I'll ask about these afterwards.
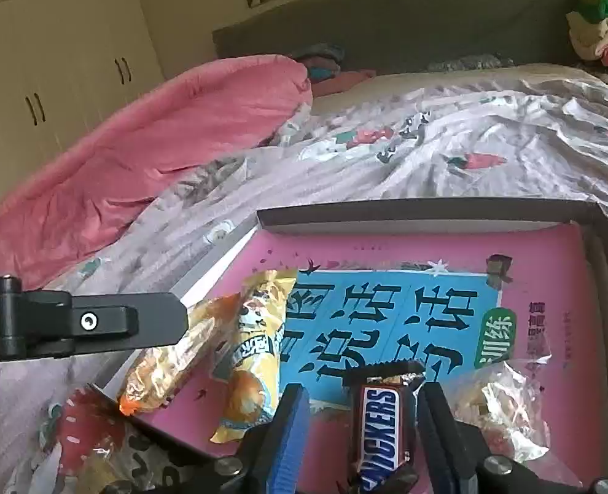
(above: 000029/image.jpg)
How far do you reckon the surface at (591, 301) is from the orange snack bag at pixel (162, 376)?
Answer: That's roughly 0.250 m.
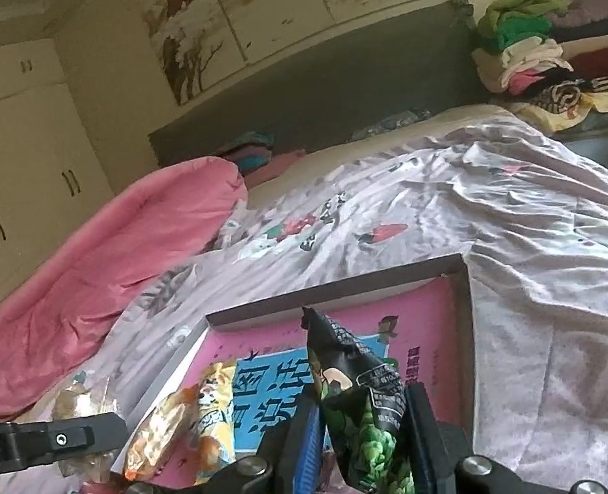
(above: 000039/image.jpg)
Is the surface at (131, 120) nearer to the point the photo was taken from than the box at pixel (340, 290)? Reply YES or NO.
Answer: NO
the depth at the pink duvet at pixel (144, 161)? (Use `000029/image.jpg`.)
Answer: 0.725 m.
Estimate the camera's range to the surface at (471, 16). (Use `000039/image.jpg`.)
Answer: Around 1.623 m.
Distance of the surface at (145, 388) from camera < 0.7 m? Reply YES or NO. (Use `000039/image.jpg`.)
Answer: YES
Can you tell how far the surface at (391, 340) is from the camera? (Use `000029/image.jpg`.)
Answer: I'd say 0.204 m.
